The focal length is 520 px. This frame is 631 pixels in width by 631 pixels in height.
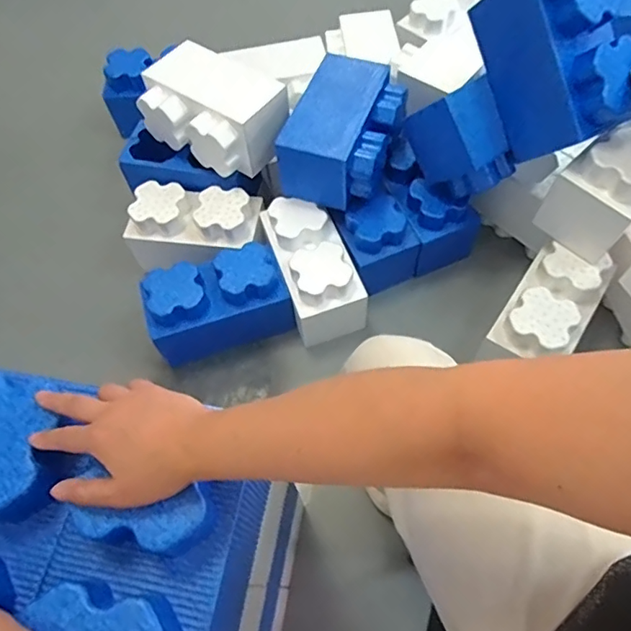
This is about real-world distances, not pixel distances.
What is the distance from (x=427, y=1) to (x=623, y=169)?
86.6 cm

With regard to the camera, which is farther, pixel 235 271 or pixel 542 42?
pixel 235 271

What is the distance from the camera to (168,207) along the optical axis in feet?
3.741

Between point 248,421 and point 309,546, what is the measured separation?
74.4 cm

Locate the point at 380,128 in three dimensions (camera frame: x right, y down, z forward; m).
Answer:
(0.137, -0.393, 1.084)

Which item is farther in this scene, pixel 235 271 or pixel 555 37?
pixel 235 271

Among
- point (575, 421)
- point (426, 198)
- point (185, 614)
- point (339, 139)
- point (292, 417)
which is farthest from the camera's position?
point (426, 198)

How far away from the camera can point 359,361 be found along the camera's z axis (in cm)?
63.7

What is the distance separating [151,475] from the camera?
1.295 feet

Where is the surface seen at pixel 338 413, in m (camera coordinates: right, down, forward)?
(0.014, 0.059, 0.312)

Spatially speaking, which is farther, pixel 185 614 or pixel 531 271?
pixel 531 271

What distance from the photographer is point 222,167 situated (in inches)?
44.59

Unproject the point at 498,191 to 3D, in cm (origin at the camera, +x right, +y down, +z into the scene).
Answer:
(41.3, -28.1, 116.6)

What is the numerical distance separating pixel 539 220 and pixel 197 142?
0.735 metres

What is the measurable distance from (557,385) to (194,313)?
895mm

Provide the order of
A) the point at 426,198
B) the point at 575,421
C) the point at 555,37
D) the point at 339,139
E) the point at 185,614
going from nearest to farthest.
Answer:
the point at 575,421, the point at 185,614, the point at 555,37, the point at 339,139, the point at 426,198

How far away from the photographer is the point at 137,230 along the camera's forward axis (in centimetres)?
116.8

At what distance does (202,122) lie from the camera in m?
1.065

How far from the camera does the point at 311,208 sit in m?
1.114

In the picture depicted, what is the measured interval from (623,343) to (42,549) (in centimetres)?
116.2

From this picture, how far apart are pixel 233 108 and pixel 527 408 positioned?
100.3 cm

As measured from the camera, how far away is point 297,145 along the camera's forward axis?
101.5 centimetres

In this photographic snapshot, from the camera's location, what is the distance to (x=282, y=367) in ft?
3.937
